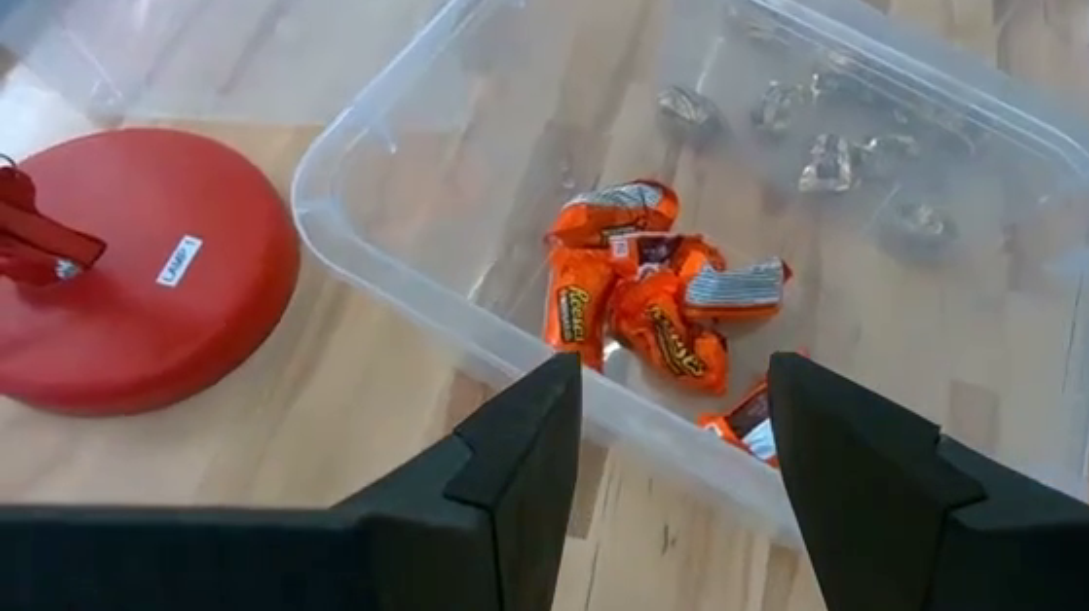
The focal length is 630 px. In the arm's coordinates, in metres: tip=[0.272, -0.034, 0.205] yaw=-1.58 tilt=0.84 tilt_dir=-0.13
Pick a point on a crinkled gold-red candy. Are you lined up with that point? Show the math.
Crinkled gold-red candy: at (673, 345)
Where the gripper would land if lowered vertically: (588, 522)
Error right in the image ≈ 0.037 m
Error up in the image ≈ 0.080 m
Image right, in the arm's axes = (cos(yaw), sin(yaw)) = (cos(-1.58), sin(-1.58)) = (-0.009, -1.000)
Image up, in the arm's axes = (-sin(yaw), cos(yaw)) = (1.000, -0.009)
Move = error right * image right + error up * image up = 0.037 * (-0.009, -1.000) + 0.080 * (1.000, -0.009) = (0.080, -0.038) m
Target = tip + move = (0.272, -0.034) + (0.080, -0.038) = (0.352, -0.072) m
Length of the move = sqrt(0.080^2 + (-0.038)^2) = 0.089 m
Lined up (within 0.02 m)? 0.089 >= 0.02, so no
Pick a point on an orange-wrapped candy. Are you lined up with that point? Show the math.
Orange-wrapped candy: at (581, 275)
Where the gripper would land if lowered vertically: (588, 522)
Error right in the image ≈ -0.009 m
Error up in the image ≈ 0.121 m
Image right, in the arm's axes = (cos(yaw), sin(yaw)) = (cos(-1.58), sin(-1.58)) = (-0.009, -1.000)
Image up, in the arm's axes = (-sin(yaw), cos(yaw)) = (1.000, -0.009)
Move = error right * image right + error up * image up = -0.009 * (-0.009, -1.000) + 0.121 * (1.000, -0.009) = (0.121, 0.008) m
Target = tip + move = (0.272, -0.034) + (0.121, 0.008) = (0.393, -0.026) m
Length of the move = sqrt(0.121^2 + 0.008^2) = 0.121 m
Lined up (within 0.02 m)? 0.121 >= 0.02, so no
